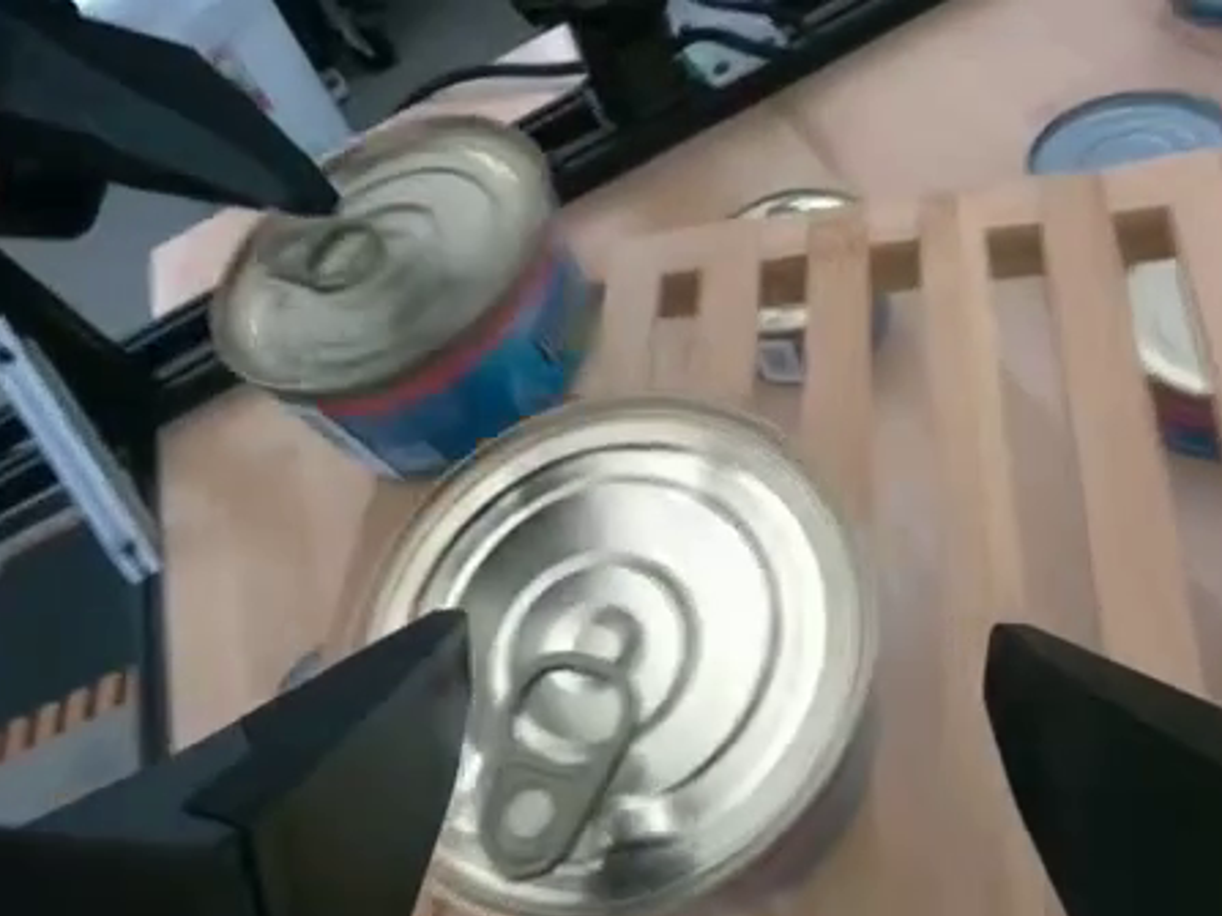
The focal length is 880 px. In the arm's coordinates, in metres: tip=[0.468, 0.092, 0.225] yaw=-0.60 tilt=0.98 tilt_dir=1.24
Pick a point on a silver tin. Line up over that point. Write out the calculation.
Silver tin: at (638, 657)
Going straight down, the gripper lands at: (784, 698)
Offset right in the image ≈ -0.021 m
Offset up in the image ≈ 0.008 m
Image right, in the arm's axes = (cos(yaw), sin(yaw)) = (cos(-0.60), sin(-0.60)) = (0.825, -0.565)
Image up, in the arm's axes = (-sin(yaw), cos(yaw)) = (0.565, 0.825)
Move = offset right × image right + offset up × image up = -0.021 × (0.825, -0.565) + 0.008 × (0.565, 0.825) = (-0.013, 0.018) m
Goal = tip + move = (0.468, 0.092) + (-0.013, 0.018) = (0.455, 0.110) m
Distance to move = √((-0.013)² + 0.018²) = 0.022 m
Lined up before moving (within 0.02 m)? 0.022 ≥ 0.02, so no
